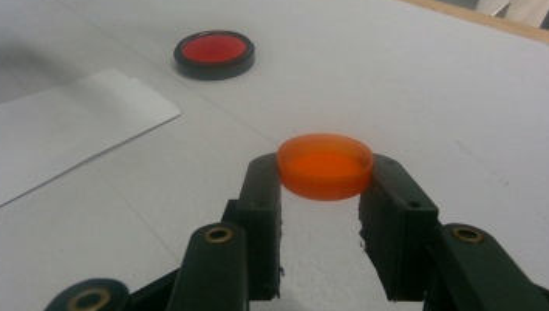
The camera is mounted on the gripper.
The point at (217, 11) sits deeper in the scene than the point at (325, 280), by 0.237 m.
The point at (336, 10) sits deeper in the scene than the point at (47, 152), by 0.170 m.
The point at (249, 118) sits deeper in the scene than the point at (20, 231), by 0.065 m.
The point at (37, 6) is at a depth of 0.394 m.
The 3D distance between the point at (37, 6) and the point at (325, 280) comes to 0.439 m.
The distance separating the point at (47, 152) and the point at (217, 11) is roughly 0.247 m.
